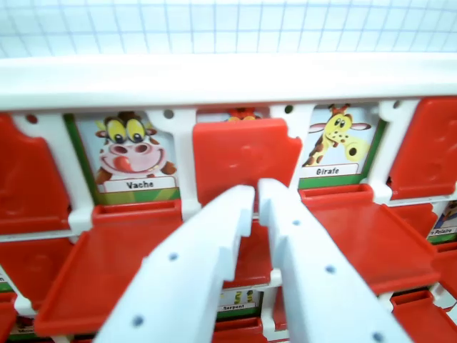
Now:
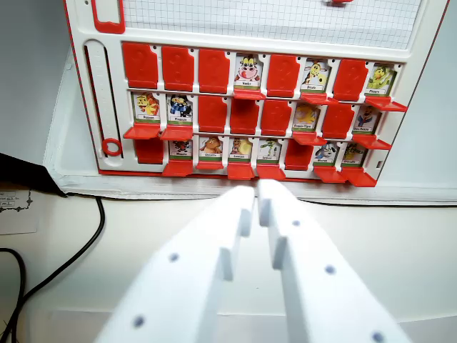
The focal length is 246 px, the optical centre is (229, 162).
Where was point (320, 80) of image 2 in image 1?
[353, 152]
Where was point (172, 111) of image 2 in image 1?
out of view
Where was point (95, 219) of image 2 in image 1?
out of view
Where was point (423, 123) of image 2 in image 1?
out of view
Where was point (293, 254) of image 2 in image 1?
on the gripper
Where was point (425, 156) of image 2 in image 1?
out of view
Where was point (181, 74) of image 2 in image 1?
out of view
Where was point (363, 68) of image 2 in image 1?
out of view
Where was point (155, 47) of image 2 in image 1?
out of view
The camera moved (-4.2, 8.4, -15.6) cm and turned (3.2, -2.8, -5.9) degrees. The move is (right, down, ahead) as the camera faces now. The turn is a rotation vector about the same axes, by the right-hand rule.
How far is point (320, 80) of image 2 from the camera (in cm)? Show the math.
Match in image 1: (353, 152)
Lens distortion: small
Without the rotation = (353, 152) rotated by (-3.2, 2.8, 5.9) degrees = (368, 179)
Disparity in y = 179 - 80 = 99 px
Pixels from centre = 179 - 162 = 17 px
Depth = (focal length * move down - pixels from centre * move ahead) / disparity = (246 * 8.4 - 17 * (-15.6)) / 99 = (2066.4 - (-265.2)) / 99 = 2331.6 / 99 = 23.6 cm
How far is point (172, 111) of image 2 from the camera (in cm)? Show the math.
Match in image 1: out of view, so can't triangulate
Estimated depth ≈ 24.4 cm
